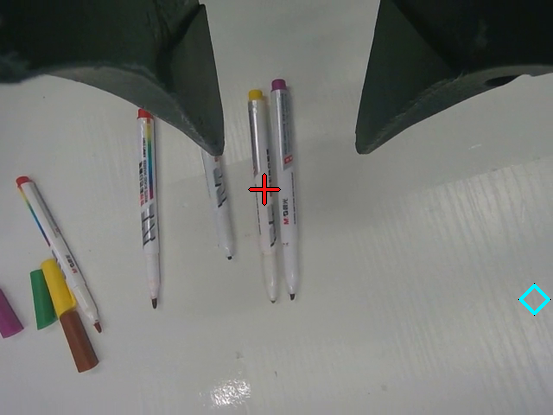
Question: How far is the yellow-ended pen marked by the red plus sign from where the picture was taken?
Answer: 0.201m

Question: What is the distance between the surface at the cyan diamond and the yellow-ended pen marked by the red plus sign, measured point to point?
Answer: 0.150m

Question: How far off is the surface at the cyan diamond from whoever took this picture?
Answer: 0.165m

